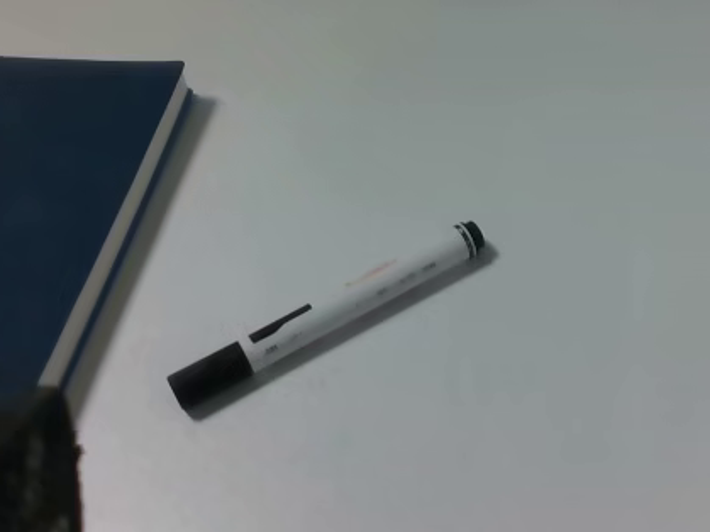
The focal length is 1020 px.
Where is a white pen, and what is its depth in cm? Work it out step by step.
Location: (197, 382)
Opposite edges: (176, 394), (480, 233)
Apparent size = √((480 - 176)² + (394 - 233)²) = 344 px
True size ≈ 14.2 cm
Depth = focal length × true size / apparent size = 1020 × 14.2 / 344 = 42.1 cm
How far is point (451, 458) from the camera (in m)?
0.386
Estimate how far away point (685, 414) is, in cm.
38.9
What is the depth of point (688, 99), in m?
0.503
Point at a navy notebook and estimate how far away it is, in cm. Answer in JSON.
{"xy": [27, 156], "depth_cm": 48.8}
